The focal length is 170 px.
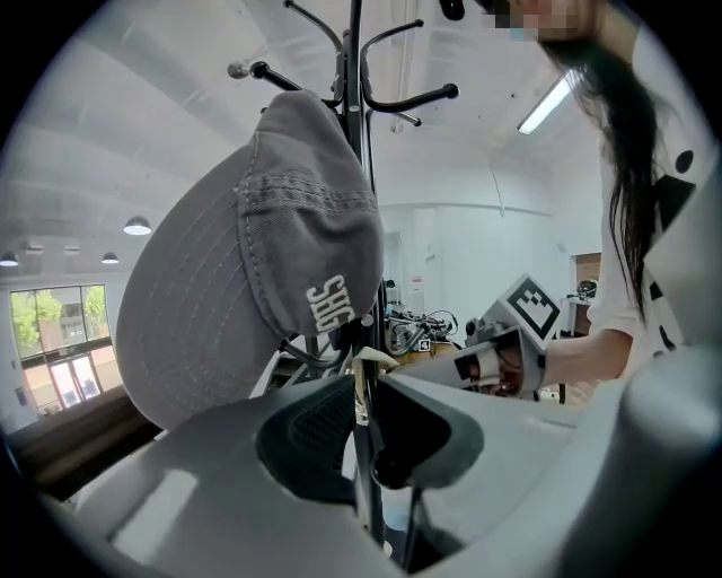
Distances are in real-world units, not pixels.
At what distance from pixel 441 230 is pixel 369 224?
8.181ft

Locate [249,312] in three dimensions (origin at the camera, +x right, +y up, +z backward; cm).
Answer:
(-4.9, -0.9, -6.6)

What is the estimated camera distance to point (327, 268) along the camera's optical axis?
0.081 meters

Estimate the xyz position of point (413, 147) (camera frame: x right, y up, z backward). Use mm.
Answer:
(749, 2145, -2044)

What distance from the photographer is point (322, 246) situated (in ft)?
0.248

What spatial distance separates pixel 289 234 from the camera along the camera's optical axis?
2.55 inches

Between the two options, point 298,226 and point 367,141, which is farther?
point 367,141

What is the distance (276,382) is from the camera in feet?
7.544

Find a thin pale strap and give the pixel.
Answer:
[361, 378]

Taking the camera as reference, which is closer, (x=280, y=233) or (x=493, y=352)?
(x=280, y=233)

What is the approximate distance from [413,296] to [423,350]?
8.998ft

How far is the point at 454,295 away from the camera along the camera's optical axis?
2.230 m

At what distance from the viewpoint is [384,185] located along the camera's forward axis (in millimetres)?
2147

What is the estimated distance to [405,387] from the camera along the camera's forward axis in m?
0.079

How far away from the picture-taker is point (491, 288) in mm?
2153

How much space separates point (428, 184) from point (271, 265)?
2.682 metres

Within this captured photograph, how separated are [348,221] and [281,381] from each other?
2988 millimetres

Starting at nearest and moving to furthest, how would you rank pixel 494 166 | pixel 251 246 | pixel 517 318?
pixel 251 246
pixel 517 318
pixel 494 166
